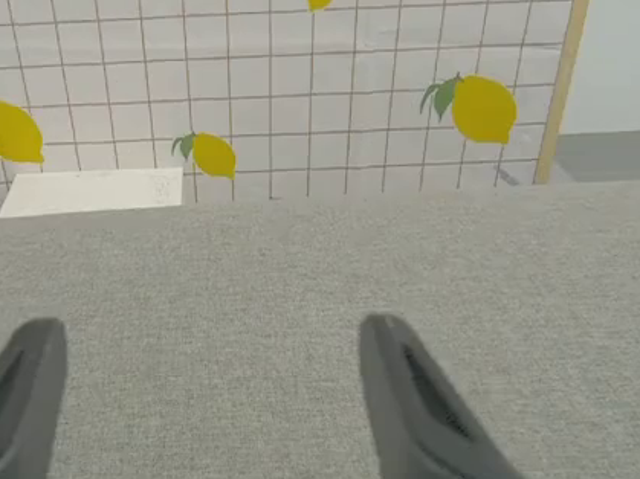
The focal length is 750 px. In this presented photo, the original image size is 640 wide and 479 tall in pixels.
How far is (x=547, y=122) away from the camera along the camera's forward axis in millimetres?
1009

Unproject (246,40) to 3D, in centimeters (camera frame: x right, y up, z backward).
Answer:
(-9.0, 23.6, -89.7)

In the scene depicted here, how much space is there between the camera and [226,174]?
986 mm

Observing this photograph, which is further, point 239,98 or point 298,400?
point 239,98

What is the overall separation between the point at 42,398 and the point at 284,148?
89.9 centimetres

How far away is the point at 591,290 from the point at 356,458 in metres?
0.160

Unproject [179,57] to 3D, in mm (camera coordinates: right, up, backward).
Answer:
(-170, 219, -894)

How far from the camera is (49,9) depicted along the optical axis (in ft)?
2.752

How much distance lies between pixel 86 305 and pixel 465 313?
0.180 meters

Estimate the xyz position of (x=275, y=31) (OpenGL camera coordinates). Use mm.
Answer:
(-56, 245, -897)

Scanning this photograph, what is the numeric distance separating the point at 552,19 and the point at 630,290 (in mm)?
636

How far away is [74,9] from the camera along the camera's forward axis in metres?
0.844

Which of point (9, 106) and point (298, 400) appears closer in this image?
point (298, 400)

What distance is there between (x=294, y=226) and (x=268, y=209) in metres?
0.027

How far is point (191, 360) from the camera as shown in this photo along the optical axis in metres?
0.321

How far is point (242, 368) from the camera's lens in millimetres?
318

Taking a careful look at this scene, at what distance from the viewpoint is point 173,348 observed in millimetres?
328

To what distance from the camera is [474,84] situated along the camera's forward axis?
38.10 inches

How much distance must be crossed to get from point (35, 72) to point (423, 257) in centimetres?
65.2

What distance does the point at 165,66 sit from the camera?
0.897 meters
